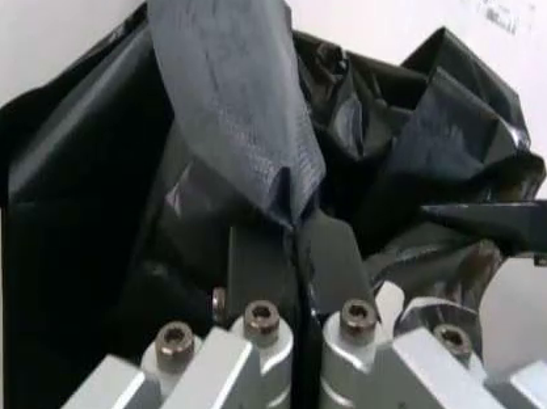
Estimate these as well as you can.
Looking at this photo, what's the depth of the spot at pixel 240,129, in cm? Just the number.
11.0

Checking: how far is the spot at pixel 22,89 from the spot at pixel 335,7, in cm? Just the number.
30.9

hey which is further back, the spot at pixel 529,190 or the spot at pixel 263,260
spot at pixel 529,190

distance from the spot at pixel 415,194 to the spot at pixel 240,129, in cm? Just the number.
13.4

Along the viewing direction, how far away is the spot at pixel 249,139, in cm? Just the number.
10.9

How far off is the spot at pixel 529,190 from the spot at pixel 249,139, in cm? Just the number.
16.6

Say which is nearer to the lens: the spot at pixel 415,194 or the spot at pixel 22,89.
spot at pixel 415,194

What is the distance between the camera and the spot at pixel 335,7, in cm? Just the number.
45.2

